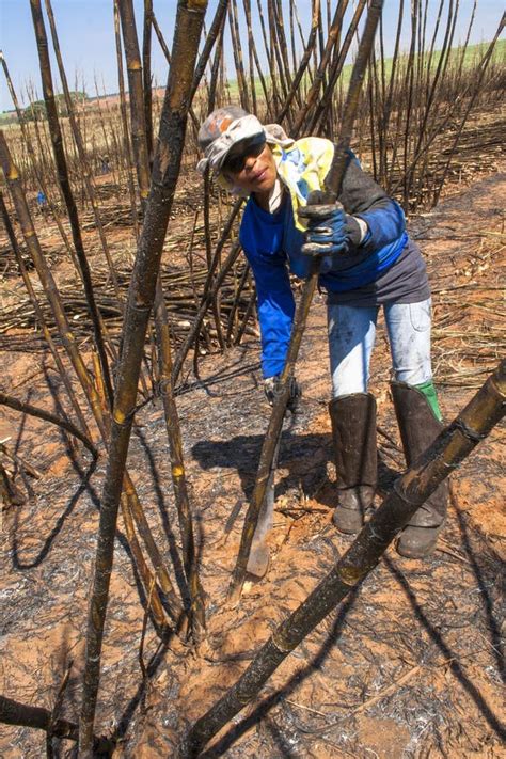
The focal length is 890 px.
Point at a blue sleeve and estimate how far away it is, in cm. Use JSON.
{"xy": [269, 283], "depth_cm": 254.6}
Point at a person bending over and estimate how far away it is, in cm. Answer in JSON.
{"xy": [348, 288], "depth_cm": 244.9}
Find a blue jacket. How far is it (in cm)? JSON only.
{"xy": [337, 269], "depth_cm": 236.2}
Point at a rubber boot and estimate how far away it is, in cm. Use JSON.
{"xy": [414, 446], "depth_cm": 252.5}
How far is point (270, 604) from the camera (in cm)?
240.2
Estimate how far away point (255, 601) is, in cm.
243.7
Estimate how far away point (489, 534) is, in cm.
252.8
